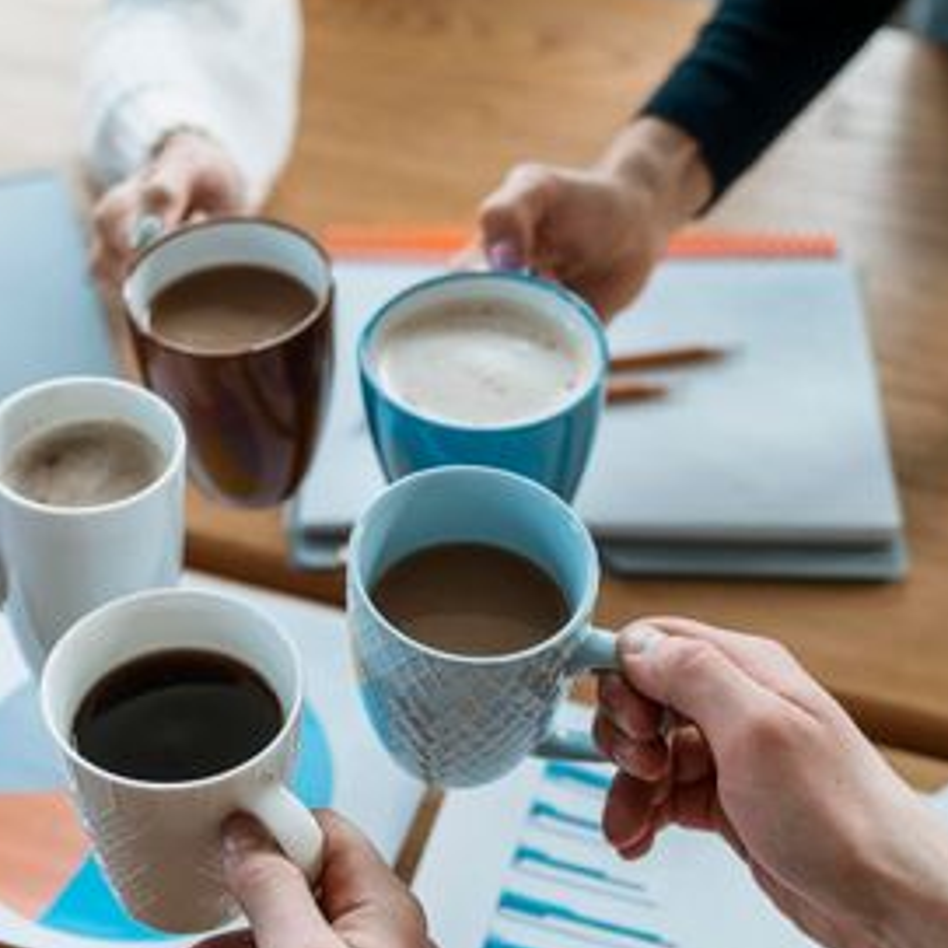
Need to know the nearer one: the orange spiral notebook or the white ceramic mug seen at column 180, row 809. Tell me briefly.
The white ceramic mug, I think.
